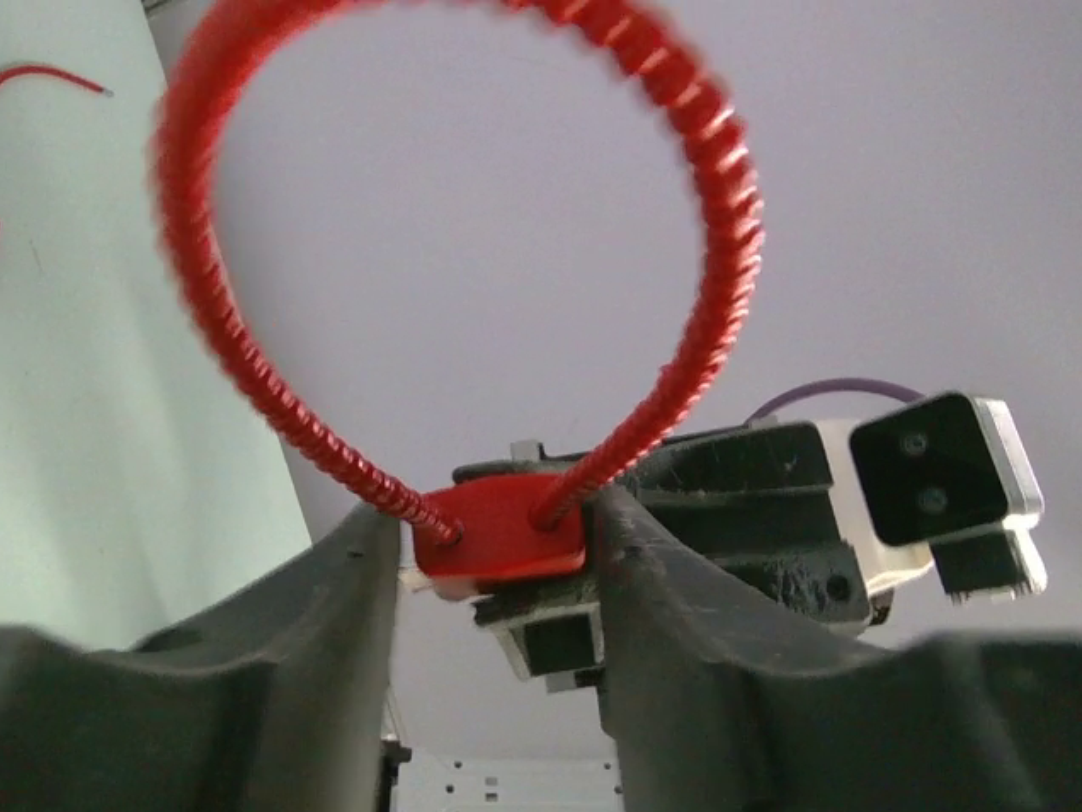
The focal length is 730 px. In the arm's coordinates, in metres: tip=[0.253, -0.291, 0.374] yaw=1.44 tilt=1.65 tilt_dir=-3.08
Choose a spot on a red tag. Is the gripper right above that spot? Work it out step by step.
Red tag: pixel (506, 552)
Spot straight below the gripper: left of the picture
Offset right in the picture ≈ -0.003 m
Offset up in the picture ≈ -0.017 m
Picture right, in the arm's axes = (cos(yaw), sin(yaw)) = (cos(1.44), sin(1.44)) = (0.130, 0.991)
Picture up, in the arm's axes = (-sin(yaw), cos(yaw)) = (-0.991, 0.130)
Move = offset right · picture right + offset up · picture up = -0.003 · (0.130, 0.991) + (-0.017) · (-0.991, 0.130) = (0.016, -0.005) m
New position = tip + move = (0.253, -0.291) + (0.016, -0.005) = (0.269, -0.296) m
Length of the move = √(0.016² + (-0.005)²) = 0.017 m
Lined up (within 0.02 m)? 0.017 < 0.02, so yes
